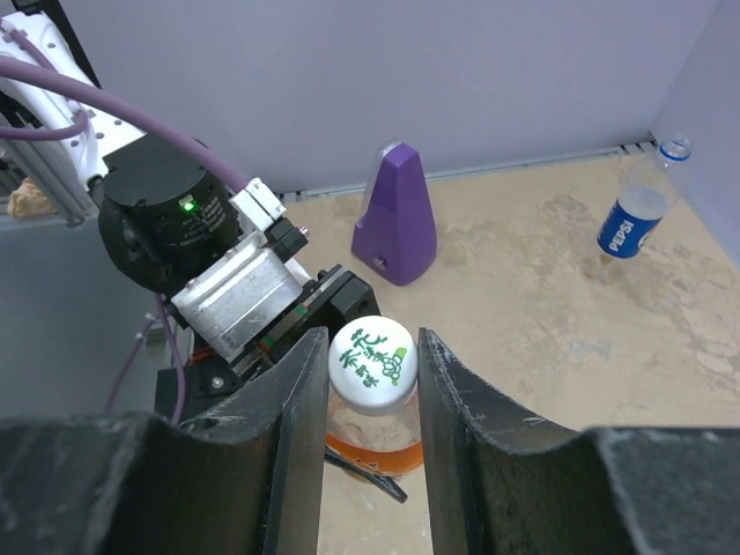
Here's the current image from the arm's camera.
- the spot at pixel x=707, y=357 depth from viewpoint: 58.3 centimetres
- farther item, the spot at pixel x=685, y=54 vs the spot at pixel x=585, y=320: the spot at pixel x=685, y=54
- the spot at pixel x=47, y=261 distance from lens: 71.1 centimetres
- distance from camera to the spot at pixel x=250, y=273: 17.5 centimetres
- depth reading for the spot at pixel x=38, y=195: 74.4 centimetres
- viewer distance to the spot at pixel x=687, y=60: 74.1 centimetres
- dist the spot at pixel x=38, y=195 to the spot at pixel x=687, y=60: 109.4 centimetres
